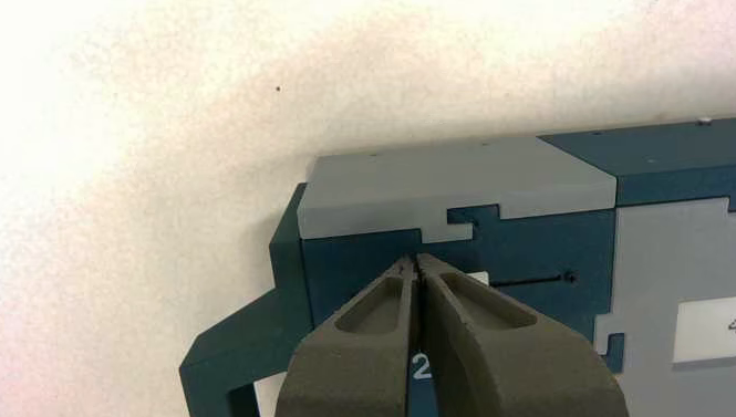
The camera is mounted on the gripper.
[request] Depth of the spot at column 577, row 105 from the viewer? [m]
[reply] About 0.225 meters.
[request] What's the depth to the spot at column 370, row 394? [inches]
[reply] Estimated at 2.8 inches.
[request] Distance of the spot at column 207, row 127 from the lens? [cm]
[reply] Roughly 22.7 centimeters from the viewpoint.
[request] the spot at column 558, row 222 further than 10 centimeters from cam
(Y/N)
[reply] Y
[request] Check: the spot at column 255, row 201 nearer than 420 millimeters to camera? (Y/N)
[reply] Y
